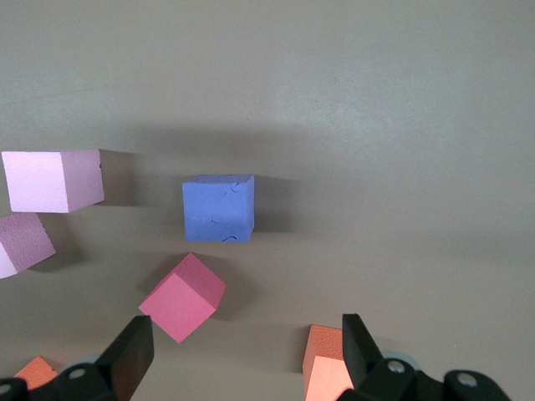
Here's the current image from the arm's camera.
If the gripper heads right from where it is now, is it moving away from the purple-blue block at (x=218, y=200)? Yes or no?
yes
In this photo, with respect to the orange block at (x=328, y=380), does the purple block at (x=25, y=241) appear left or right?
left
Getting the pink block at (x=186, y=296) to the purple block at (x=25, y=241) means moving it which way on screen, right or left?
left
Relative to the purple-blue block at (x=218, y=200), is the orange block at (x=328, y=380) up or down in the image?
down
